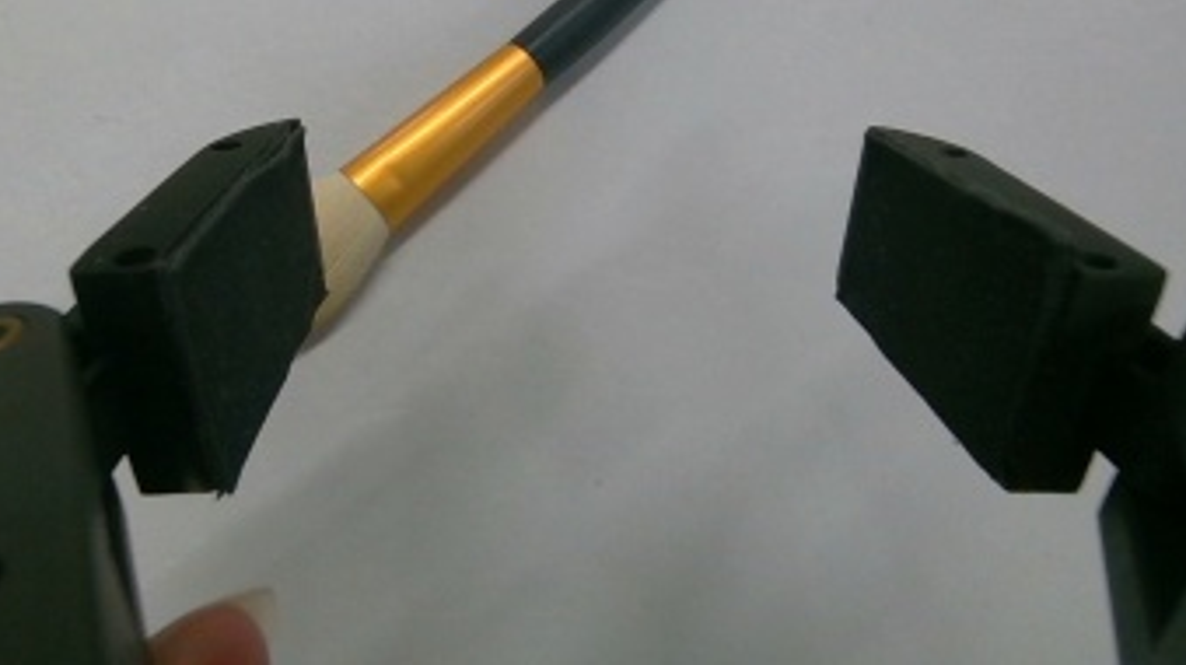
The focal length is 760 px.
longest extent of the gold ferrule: 0.045 metres.
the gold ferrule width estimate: 0.014 metres.
